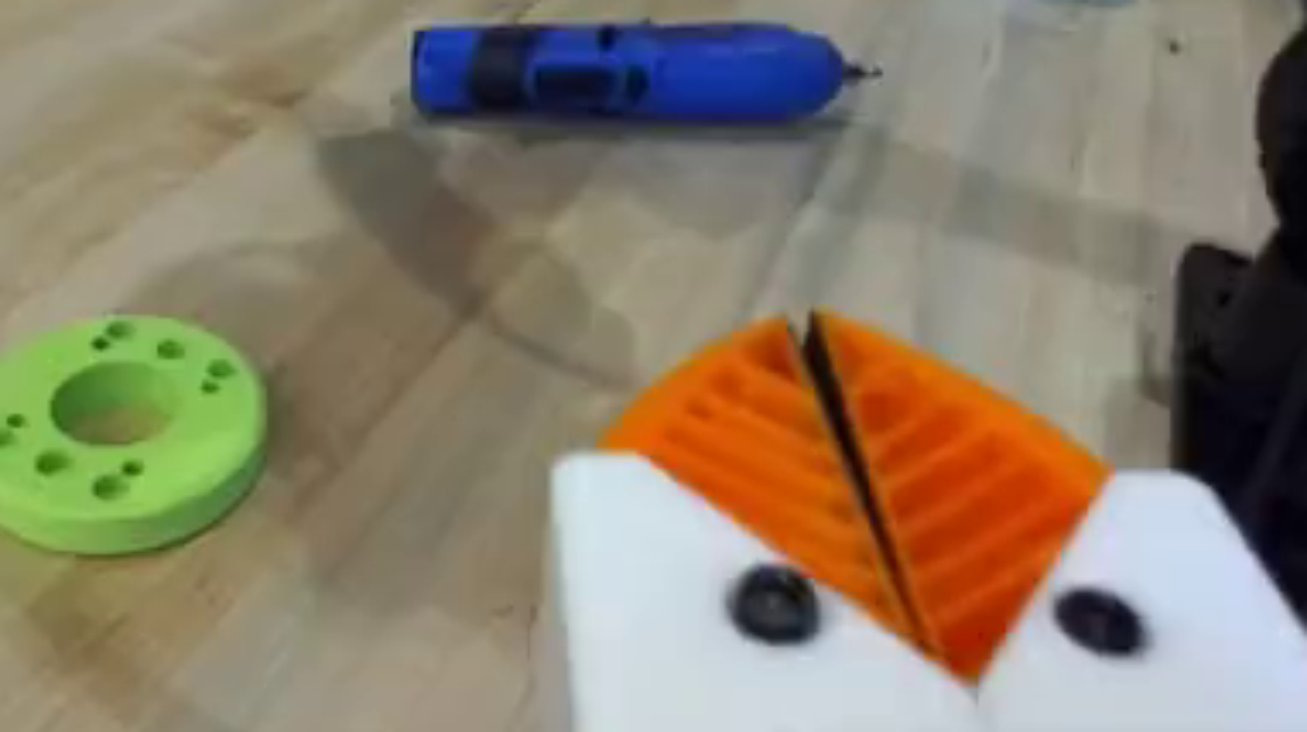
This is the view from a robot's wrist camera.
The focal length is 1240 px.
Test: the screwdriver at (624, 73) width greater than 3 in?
No.
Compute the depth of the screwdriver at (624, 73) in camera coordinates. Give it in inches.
21.9
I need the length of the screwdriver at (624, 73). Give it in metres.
0.220
